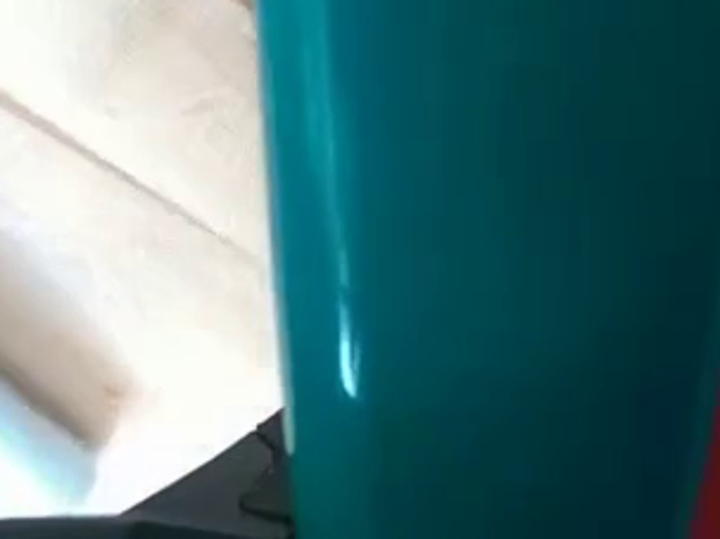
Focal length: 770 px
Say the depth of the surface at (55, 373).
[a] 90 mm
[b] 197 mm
[b]
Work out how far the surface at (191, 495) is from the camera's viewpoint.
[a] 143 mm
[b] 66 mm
[b]
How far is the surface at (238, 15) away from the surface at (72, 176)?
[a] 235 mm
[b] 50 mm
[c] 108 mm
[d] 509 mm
[b]
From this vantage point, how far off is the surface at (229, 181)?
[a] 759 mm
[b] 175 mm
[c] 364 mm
[b]
